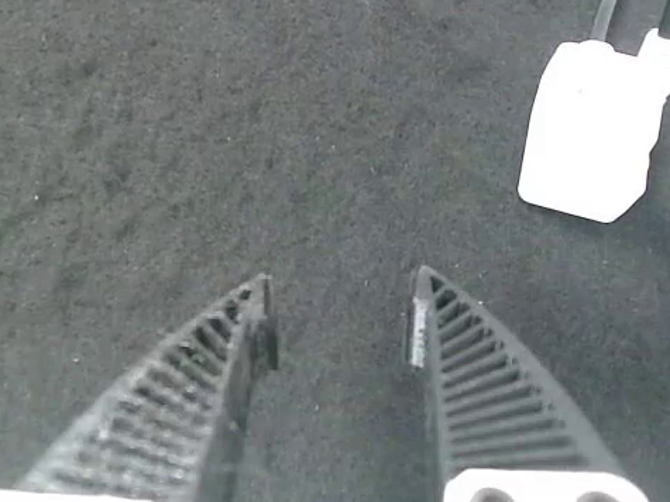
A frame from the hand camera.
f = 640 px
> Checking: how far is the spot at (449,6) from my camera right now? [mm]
approx. 215 mm
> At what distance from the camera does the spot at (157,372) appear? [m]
approx. 0.104 m
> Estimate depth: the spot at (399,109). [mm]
approx. 200 mm
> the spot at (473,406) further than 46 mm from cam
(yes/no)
yes
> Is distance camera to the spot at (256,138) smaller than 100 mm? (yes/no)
no
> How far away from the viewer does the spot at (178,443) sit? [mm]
approx. 91 mm
